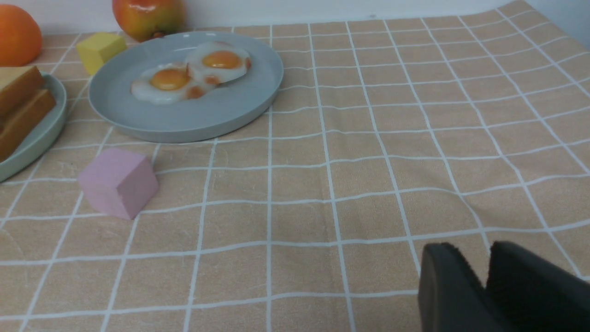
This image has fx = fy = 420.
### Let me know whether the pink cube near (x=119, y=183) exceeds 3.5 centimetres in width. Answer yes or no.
yes

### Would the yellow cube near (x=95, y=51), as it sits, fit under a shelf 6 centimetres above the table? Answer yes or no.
yes

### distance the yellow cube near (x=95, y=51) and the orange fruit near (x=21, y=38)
10.0 centimetres

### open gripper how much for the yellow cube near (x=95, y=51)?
4.6 centimetres

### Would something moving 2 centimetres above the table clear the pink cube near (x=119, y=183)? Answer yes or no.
no

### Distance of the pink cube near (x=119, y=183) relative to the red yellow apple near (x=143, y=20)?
25.3 centimetres

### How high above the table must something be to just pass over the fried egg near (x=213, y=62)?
1.7 centimetres

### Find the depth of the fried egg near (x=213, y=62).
43.9 centimetres

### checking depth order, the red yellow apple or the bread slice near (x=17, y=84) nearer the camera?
the bread slice

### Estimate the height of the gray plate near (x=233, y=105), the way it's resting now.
1.9 centimetres

